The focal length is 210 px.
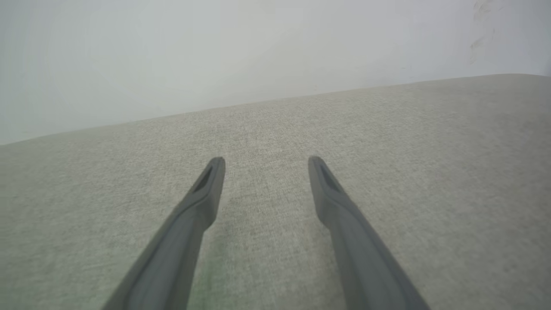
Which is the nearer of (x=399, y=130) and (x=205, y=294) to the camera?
(x=205, y=294)

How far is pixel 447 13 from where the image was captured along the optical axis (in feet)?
1.606

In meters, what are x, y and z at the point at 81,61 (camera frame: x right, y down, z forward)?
(-0.362, -0.157, 0.370)

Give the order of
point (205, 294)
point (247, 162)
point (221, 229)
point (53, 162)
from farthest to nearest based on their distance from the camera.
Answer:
point (53, 162) > point (247, 162) > point (221, 229) > point (205, 294)

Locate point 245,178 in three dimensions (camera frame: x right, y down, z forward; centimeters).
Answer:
(-2.3, 2.2, 15.2)

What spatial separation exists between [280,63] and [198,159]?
0.355m

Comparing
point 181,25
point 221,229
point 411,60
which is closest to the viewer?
point 221,229

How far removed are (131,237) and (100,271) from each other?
0.067 feet

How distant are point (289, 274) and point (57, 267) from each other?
0.123 m

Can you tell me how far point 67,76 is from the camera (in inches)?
14.81

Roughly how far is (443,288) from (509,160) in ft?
0.418

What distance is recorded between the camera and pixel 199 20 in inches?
15.01

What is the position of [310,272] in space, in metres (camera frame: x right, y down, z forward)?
(0.015, 0.059, 0.098)

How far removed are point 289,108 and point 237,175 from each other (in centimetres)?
12.0

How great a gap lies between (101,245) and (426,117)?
0.914 ft

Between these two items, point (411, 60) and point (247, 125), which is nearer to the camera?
point (247, 125)

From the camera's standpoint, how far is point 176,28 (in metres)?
0.380

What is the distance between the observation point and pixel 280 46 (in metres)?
0.442

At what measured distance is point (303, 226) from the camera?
11.7cm

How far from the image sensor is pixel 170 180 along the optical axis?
0.507ft

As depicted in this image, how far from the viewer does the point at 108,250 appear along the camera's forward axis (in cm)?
11.1

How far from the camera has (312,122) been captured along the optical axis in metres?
0.213

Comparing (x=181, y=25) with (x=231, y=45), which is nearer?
(x=181, y=25)
